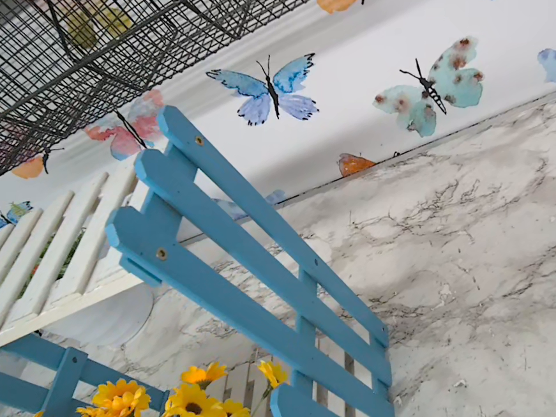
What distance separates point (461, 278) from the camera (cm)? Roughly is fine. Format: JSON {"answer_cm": 41}
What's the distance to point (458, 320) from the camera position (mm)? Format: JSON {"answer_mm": 388}
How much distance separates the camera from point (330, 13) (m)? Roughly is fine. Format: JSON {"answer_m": 0.50}
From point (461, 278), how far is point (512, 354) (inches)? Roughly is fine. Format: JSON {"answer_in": 4}
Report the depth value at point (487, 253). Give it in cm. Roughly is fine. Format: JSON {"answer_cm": 41}
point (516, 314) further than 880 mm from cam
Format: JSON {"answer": false}
